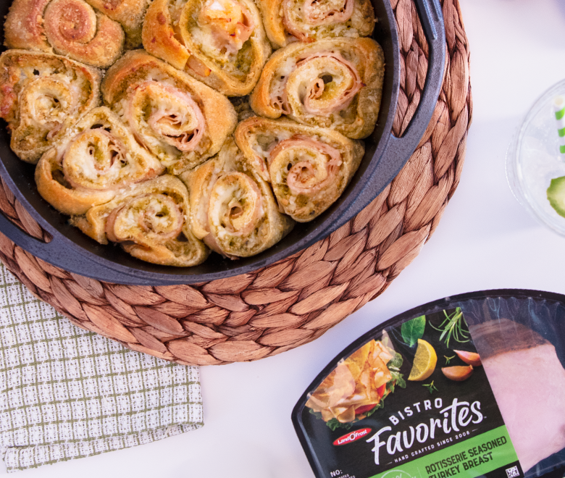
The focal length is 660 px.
Give me a length estimate for the pinwheel roll seen at 324,85. No need to be exact. Write numbers in words.
Eight centimetres.
What distance is the pinwheel roll seen at 324,85 from the camera at? No need to be exact. Write numbers in words.
Forty centimetres.
